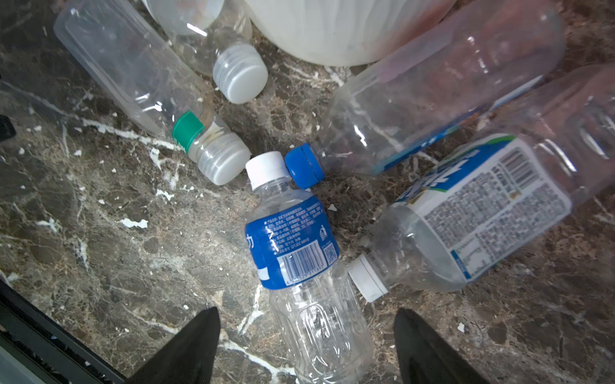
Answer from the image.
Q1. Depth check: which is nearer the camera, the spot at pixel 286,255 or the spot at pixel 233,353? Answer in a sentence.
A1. It looks like the spot at pixel 286,255 is nearer.

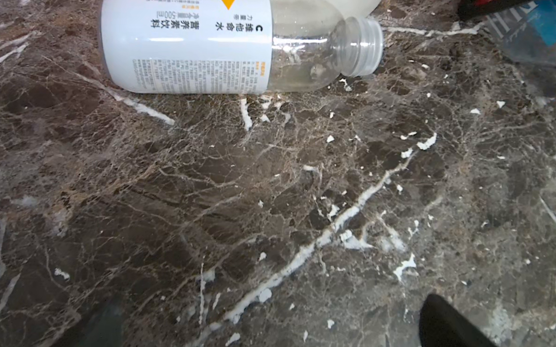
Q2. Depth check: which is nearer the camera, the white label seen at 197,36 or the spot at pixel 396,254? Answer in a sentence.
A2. It looks like the white label seen at 197,36 is nearer.

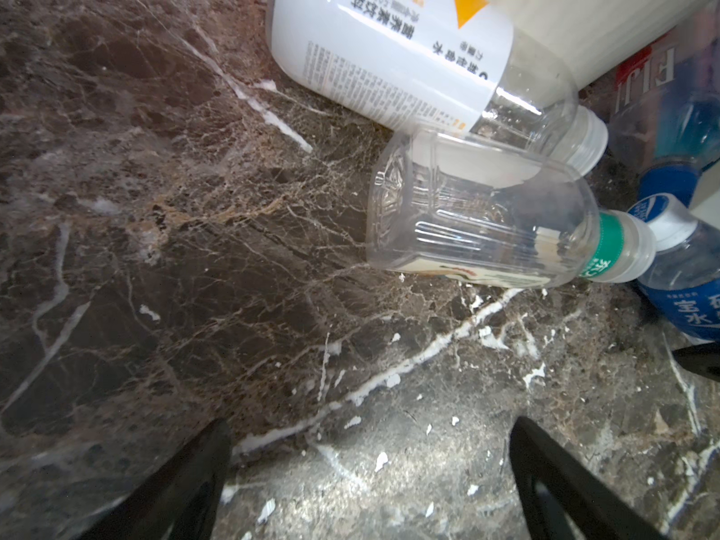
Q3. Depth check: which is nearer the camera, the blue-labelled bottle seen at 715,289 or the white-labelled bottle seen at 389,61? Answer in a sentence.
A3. It looks like the white-labelled bottle is nearer.

